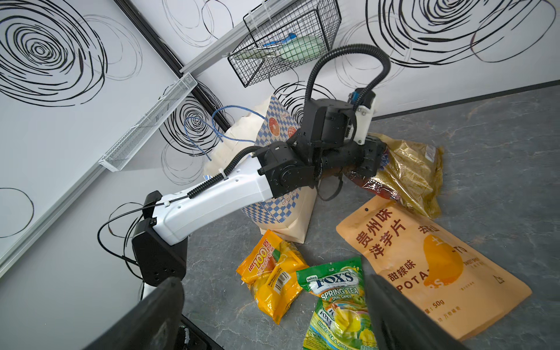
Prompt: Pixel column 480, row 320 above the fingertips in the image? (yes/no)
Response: No

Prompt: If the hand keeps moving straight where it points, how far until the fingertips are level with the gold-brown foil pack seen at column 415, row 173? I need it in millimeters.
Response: 284 mm

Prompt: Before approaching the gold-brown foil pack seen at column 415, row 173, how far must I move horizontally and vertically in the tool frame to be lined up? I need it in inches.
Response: 11.2 in to the right; 3.4 in down

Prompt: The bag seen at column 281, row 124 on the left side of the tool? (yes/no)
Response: No

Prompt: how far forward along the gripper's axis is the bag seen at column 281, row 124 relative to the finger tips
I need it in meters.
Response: 0.443 m

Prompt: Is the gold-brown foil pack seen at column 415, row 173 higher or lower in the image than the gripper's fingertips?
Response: Higher

